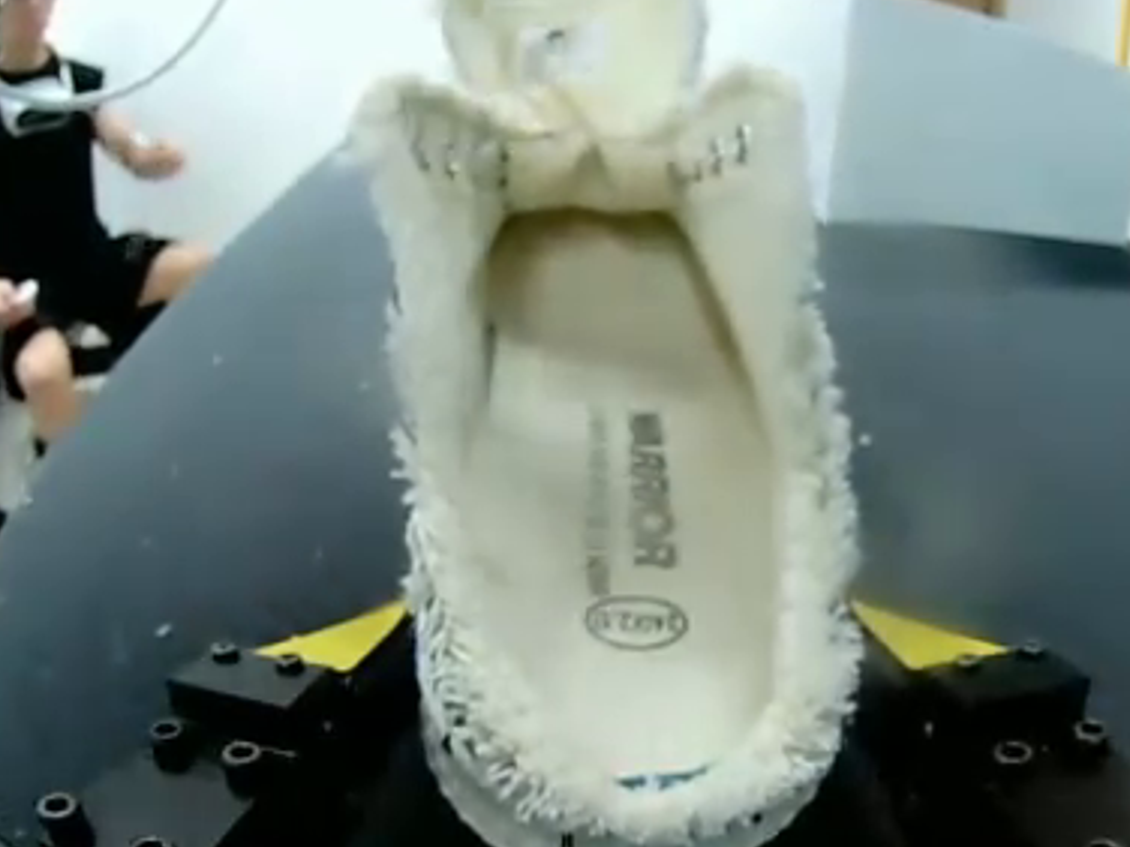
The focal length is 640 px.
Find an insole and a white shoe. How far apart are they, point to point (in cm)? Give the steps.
Insole: at (617, 515), depth ≈ 12.2 cm
White shoe: at (623, 425), depth ≈ 13.8 cm
Difference in the image plane ≈ 1.7 cm
Depth difference = 13.8 - 12.2 = 1.6 cm
Total distance = √(difference in the image plane² + depth difference²) = √(1.7² + 1.6²) = 2.3 cm
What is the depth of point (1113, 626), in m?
0.12
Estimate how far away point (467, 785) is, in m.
0.08
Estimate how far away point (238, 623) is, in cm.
12.2
